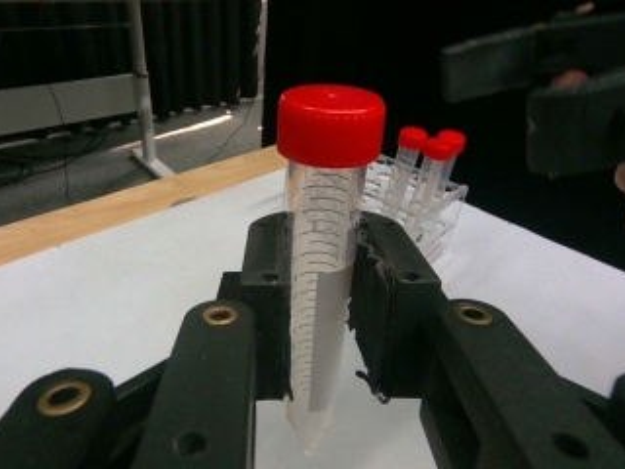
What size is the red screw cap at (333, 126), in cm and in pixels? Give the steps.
Real size ≈ 1.9 cm
Endpoints: (278, 126), (383, 126)
Size in the image = 383 - 278 = 105 px
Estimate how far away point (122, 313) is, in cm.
32.6
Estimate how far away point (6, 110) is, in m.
1.453
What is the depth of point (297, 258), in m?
0.088
